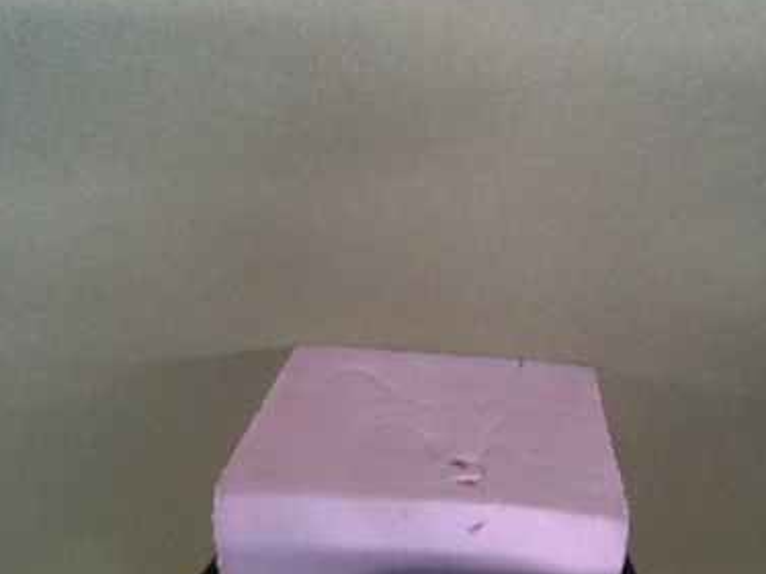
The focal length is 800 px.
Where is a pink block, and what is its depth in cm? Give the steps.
Location: (420, 509)
Edges: (218, 553), (625, 553)
Size in pixels = 625 − 218 = 407 px
Actual size ≈ 6.3 cm
Distance from the camera = focal length × actual size ÷ size in pixels = 800 × 6.3 ÷ 407 = 12.4 cm
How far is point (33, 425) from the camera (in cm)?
17.6
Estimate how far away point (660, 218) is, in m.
0.157
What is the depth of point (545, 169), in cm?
15.4
